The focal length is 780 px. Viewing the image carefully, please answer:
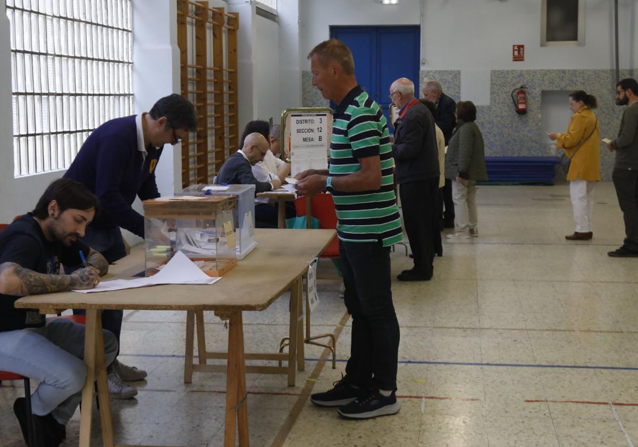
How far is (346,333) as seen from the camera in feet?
15.9

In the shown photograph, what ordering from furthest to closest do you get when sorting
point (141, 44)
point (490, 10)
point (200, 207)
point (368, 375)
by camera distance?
1. point (490, 10)
2. point (141, 44)
3. point (368, 375)
4. point (200, 207)

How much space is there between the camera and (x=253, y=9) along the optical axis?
11.2m

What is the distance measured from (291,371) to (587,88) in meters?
10.9

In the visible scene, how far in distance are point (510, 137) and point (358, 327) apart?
1071 centimetres

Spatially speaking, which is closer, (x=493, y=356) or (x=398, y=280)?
(x=493, y=356)

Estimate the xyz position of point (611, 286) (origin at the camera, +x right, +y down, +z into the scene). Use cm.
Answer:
(223, 48, 598)

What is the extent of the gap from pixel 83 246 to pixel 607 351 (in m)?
2.94

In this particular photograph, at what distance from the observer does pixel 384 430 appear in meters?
3.37

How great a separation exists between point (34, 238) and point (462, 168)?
553 cm

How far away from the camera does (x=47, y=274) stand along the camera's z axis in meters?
2.80

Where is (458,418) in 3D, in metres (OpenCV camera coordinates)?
(0.62, 0.87, 3.49)

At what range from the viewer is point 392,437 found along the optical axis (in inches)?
130

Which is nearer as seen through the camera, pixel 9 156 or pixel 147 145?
pixel 147 145

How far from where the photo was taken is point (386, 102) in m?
14.0

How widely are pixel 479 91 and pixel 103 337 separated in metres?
11.3

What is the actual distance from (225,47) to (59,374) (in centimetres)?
861

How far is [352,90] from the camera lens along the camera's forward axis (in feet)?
10.8

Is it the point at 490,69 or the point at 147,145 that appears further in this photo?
the point at 490,69

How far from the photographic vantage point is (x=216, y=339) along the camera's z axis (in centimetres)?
470

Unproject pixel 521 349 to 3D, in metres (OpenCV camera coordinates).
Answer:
(1.16, 0.72, 4.49)

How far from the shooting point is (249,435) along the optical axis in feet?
10.7

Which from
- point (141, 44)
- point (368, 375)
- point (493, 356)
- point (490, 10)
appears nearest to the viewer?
point (368, 375)
